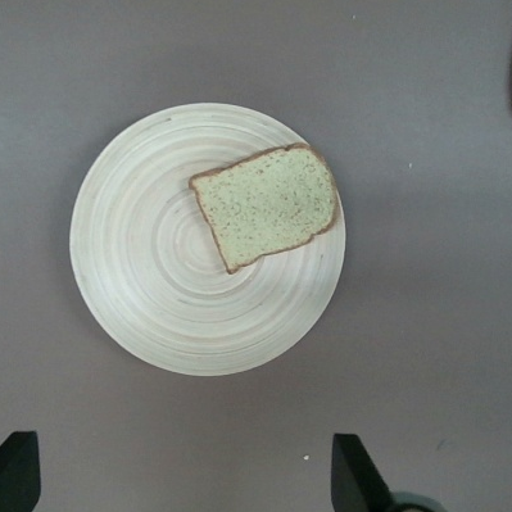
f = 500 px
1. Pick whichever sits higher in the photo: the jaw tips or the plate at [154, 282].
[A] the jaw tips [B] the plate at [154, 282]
B
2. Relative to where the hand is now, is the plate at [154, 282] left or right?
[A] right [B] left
B
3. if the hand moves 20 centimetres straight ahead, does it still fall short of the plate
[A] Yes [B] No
A
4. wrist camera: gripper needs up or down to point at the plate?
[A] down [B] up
B
